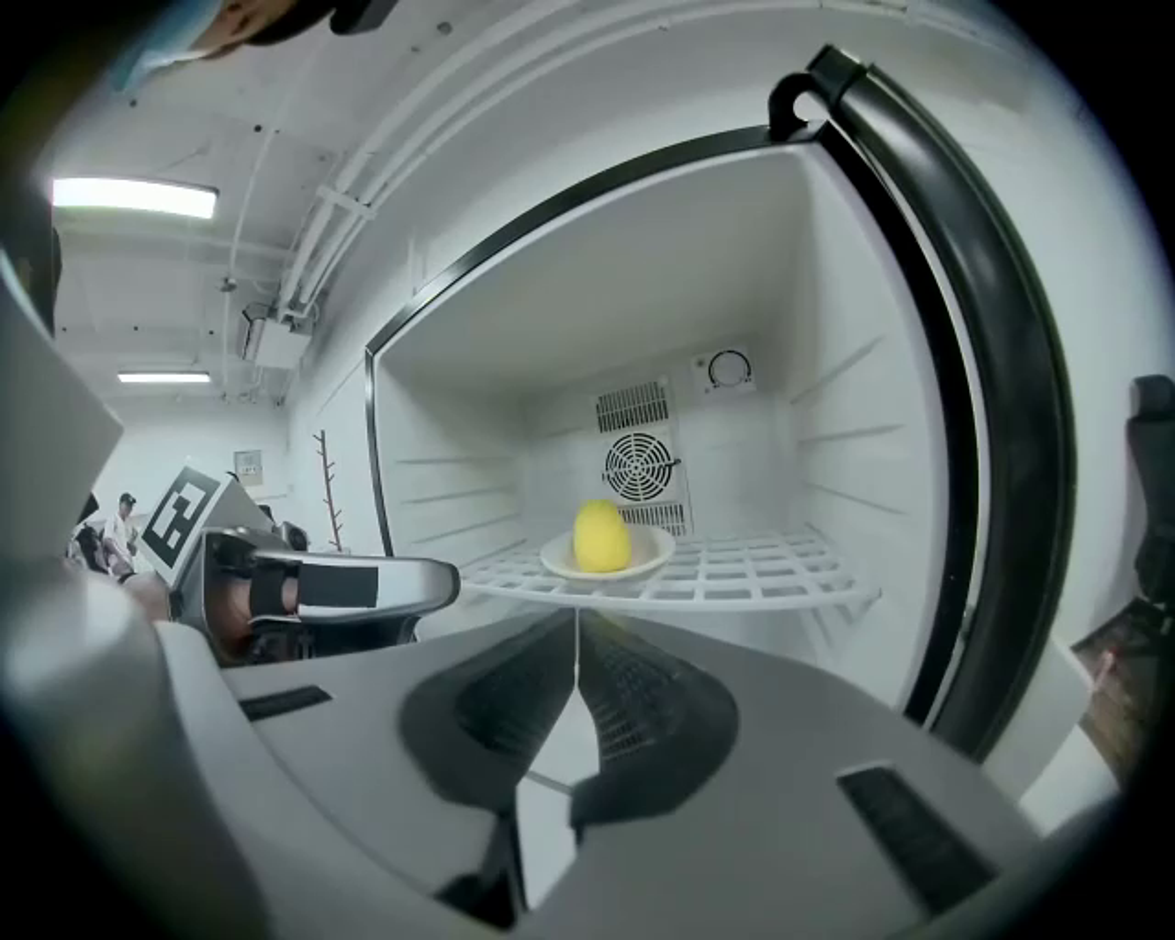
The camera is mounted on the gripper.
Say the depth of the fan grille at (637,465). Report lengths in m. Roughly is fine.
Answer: 0.32
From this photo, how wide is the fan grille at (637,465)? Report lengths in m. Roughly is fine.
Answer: 0.08
